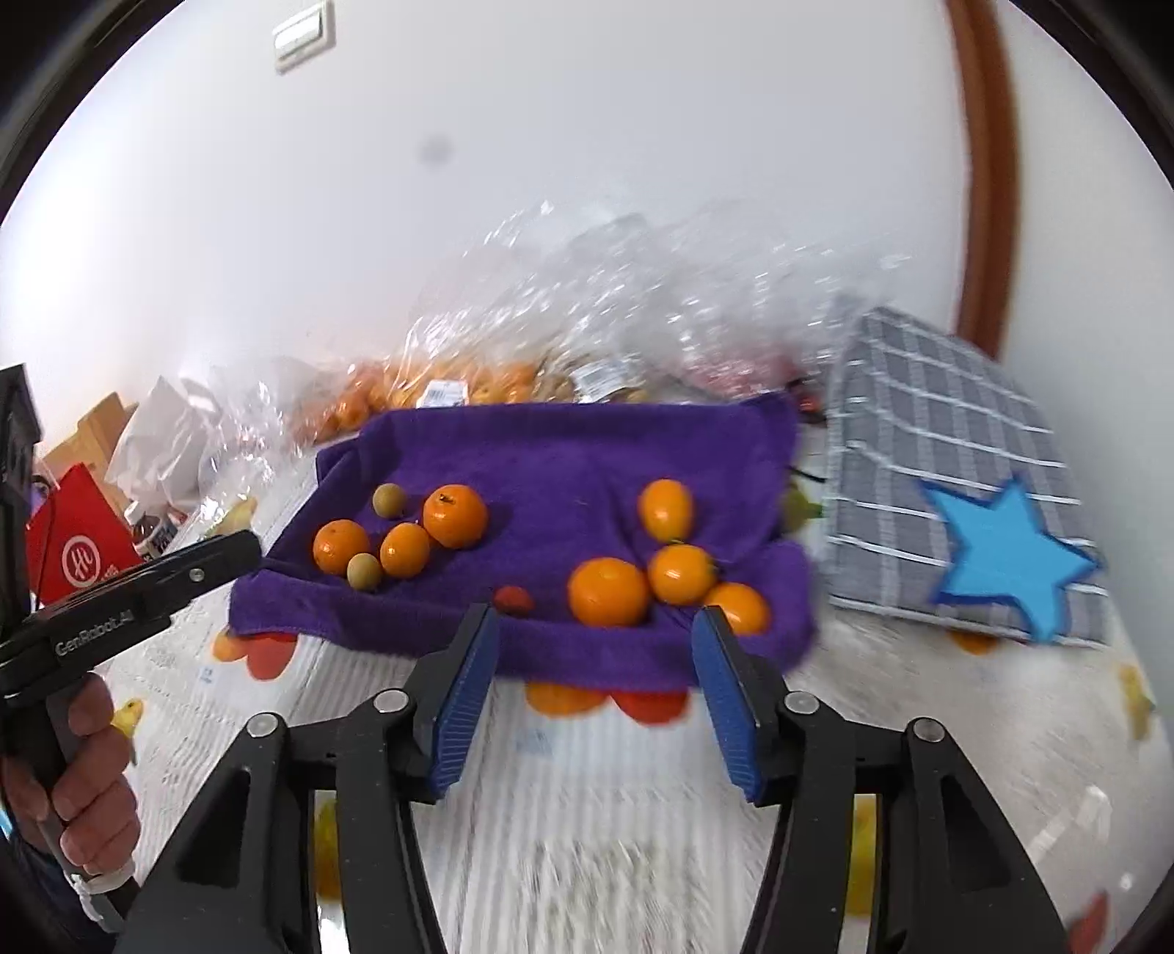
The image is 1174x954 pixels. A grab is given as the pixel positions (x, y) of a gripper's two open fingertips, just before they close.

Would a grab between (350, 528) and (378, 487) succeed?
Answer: No

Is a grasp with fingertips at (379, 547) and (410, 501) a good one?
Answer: No

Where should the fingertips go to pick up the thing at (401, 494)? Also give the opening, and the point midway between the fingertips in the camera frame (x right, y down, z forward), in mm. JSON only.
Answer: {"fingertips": [[364, 514], [426, 500]], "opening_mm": 54, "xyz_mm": [-154, 6, 323]}

